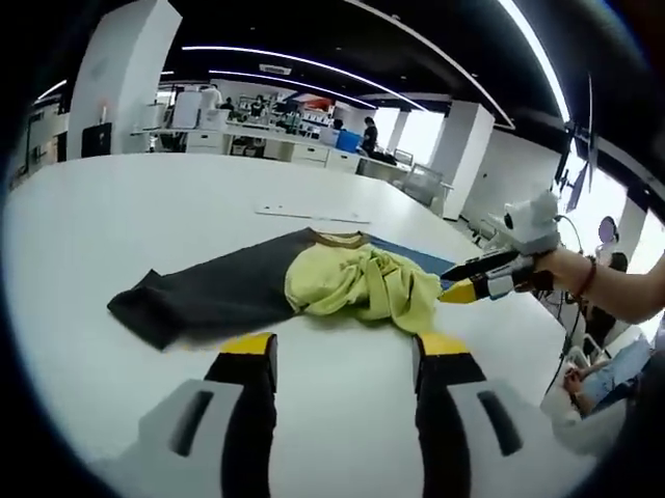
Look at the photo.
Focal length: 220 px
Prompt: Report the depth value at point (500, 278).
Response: That's 0.218m.

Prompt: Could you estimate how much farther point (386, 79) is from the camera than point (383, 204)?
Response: Just about 3.516m.

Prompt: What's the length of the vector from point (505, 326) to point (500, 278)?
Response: About 0.211m.

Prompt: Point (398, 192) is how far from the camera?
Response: Roughly 1.081m.

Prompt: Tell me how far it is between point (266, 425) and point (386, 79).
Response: approx 6.096m

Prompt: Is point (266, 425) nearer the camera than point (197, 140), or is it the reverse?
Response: Should be point (266, 425).

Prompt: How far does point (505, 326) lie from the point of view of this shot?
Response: I'd estimate 0.328m.

